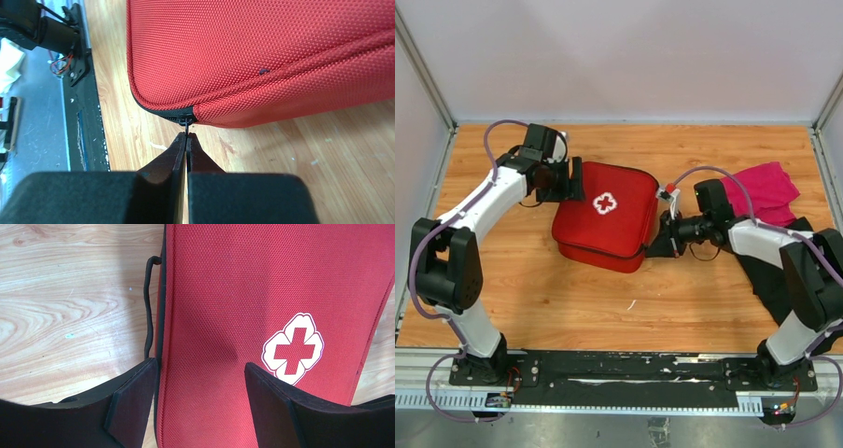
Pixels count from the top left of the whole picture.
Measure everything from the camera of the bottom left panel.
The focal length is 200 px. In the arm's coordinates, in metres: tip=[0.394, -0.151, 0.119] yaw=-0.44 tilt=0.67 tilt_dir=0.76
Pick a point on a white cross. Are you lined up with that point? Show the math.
White cross: at (293, 349)
Where the gripper would land if lowered straight down: (200, 362)
Offset right in the image ≈ 0.080 m
Offset up in the image ≈ 0.006 m
Image right, in the arm's axes = (cos(yaw), sin(yaw)) = (cos(-0.44), sin(-0.44)) = (0.905, -0.426)
Image up, in the arm's axes = (-sin(yaw), cos(yaw)) = (0.426, 0.905)
Move = offset right × image right + offset up × image up = 0.080 × (0.905, -0.426) + 0.006 × (0.426, 0.905) = (0.075, -0.029) m
Target = tip + move = (0.394, -0.151) + (0.075, -0.029) = (0.469, -0.180) m
Length of the move = √(0.075² + (-0.029)²) = 0.080 m
Lined up (within 0.02 m)? 0.080 ≥ 0.02, so no
